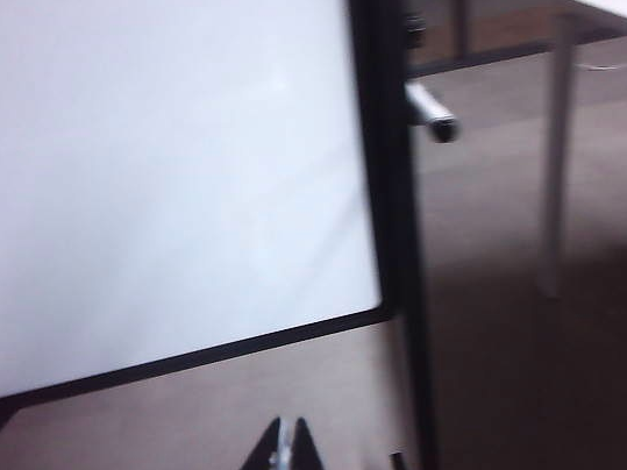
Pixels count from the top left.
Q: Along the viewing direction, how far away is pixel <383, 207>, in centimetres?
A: Close to 40 cm.
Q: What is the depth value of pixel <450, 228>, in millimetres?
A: Approximately 1787 mm.
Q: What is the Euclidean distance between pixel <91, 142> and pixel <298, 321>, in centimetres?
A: Just about 22 cm.
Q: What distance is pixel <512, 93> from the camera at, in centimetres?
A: About 273 cm.
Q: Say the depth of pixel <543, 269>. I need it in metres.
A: 1.42 m, roughly.
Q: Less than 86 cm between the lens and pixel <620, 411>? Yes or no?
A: no
